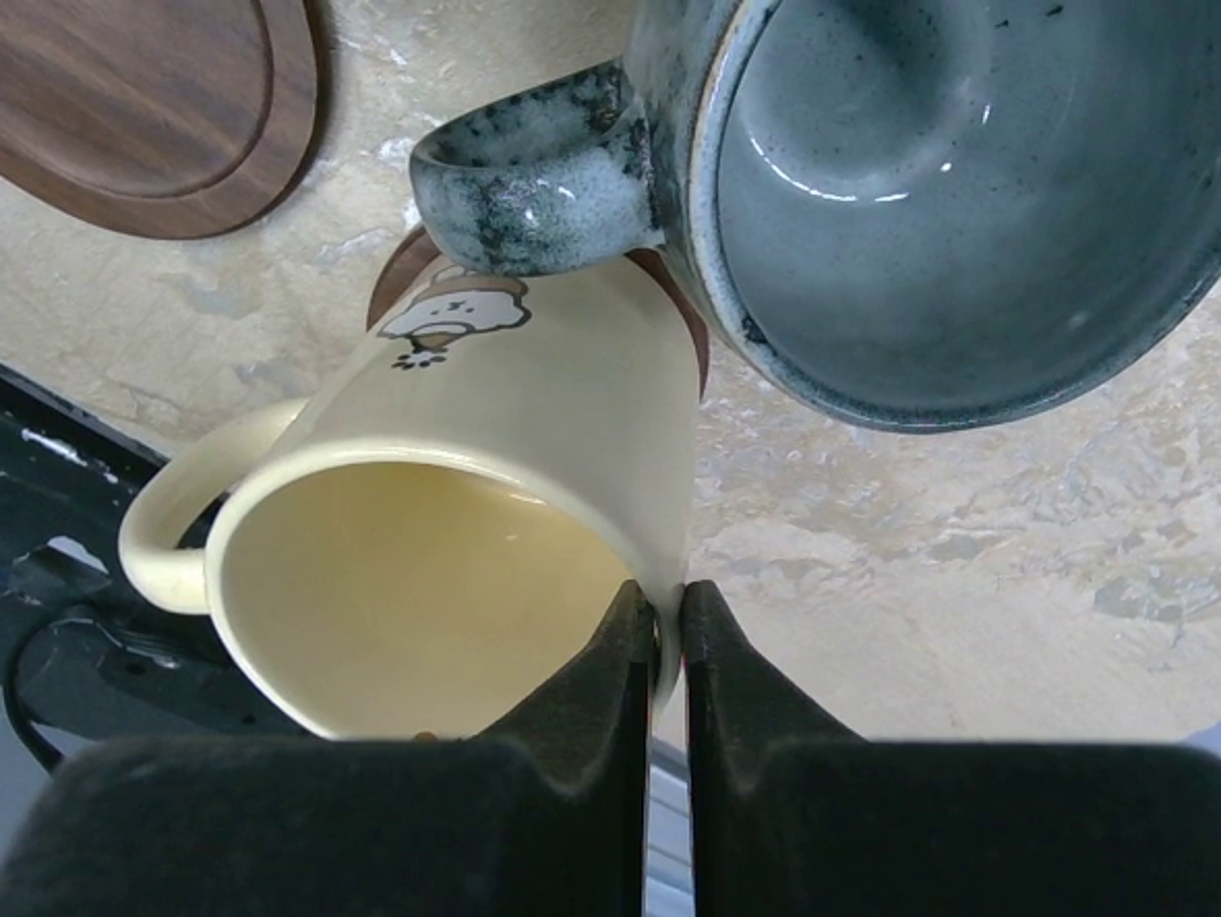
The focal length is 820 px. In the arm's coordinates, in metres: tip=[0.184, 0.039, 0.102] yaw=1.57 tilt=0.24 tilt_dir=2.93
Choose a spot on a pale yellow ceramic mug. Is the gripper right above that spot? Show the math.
Pale yellow ceramic mug: at (429, 533)
Spot straight below the gripper: (653, 356)
Gap right in the image ≈ -0.052 m
Gap up in the image ≈ -0.011 m
Image right, in the arm's axes = (cos(yaw), sin(yaw)) = (cos(1.57), sin(1.57)) = (0.001, 1.000)
Image up, in the arm's axes = (-sin(yaw), cos(yaw)) = (-1.000, 0.001)
Move = gap right × image right + gap up × image up = -0.052 × (0.001, 1.000) + (-0.011) × (-1.000, 0.001) = (0.011, -0.052) m
Target = tip + move = (0.184, 0.039) + (0.011, -0.052) = (0.195, -0.013) m
Distance to move = √(0.011² + (-0.052)²) = 0.053 m
Lined up (within 0.02 m)? 0.053 ≥ 0.02, so no
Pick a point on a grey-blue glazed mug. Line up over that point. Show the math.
Grey-blue glazed mug: at (940, 212)
Spot straight below the gripper: (653, 356)
Gap right in the image ≈ 0.065 m
Gap up in the image ≈ 0.045 m
Image right, in the arm's axes = (cos(yaw), sin(yaw)) = (cos(1.57), sin(1.57)) = (0.001, 1.000)
Image up, in the arm's axes = (-sin(yaw), cos(yaw)) = (-1.000, 0.001)
Move = gap right × image right + gap up × image up = 0.065 × (0.001, 1.000) + 0.045 × (-1.000, 0.001) = (-0.045, 0.065) m
Target = tip + move = (0.184, 0.039) + (-0.045, 0.065) = (0.139, 0.104) m
Distance to move = √((-0.045)² + 0.065²) = 0.079 m
Lined up before the move (within 0.02 m)? 0.079 ≥ 0.02, so no
